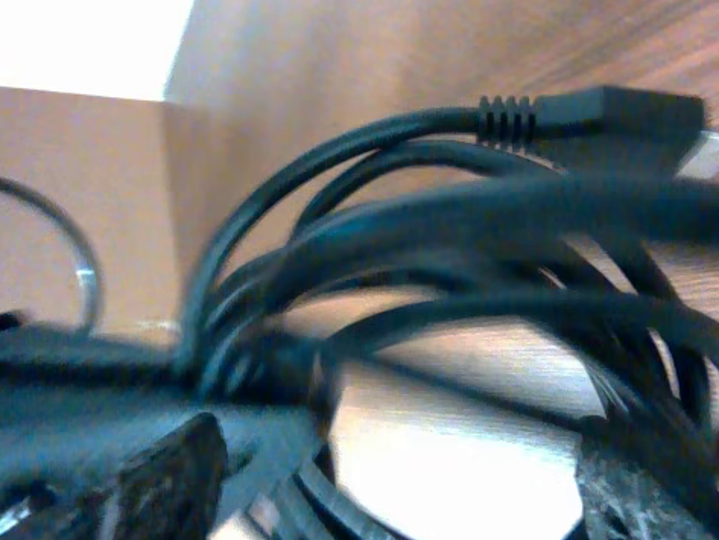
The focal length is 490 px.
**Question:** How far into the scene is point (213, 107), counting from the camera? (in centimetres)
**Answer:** ~63.8 centimetres

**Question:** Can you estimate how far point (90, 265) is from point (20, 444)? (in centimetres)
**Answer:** ~82.6 centimetres

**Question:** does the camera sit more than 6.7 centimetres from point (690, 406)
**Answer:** yes

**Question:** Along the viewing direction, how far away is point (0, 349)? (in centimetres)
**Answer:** ~13.1 centimetres

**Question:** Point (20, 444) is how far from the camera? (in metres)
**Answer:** ~0.106 metres

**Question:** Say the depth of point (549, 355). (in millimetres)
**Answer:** ~204 millimetres

